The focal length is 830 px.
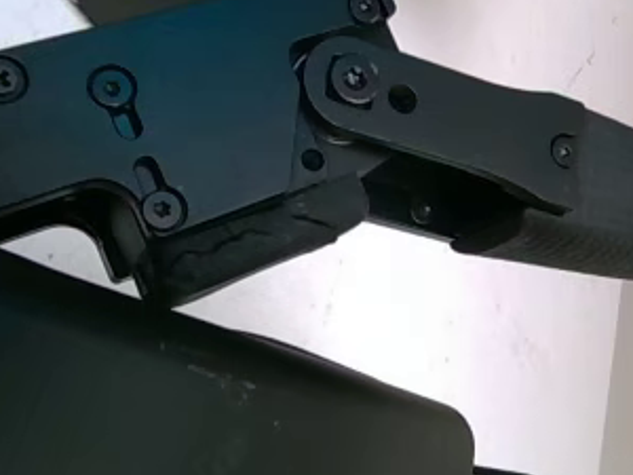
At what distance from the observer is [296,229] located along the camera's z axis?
8.4 cm

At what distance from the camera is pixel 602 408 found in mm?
687

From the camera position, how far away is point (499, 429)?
1.583 feet

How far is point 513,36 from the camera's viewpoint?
1.661 feet

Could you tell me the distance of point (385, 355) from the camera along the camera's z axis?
0.365 m

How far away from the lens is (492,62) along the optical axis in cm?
47.5

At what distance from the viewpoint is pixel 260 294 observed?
11.41 inches

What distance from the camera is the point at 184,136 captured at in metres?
0.078

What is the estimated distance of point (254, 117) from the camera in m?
0.082
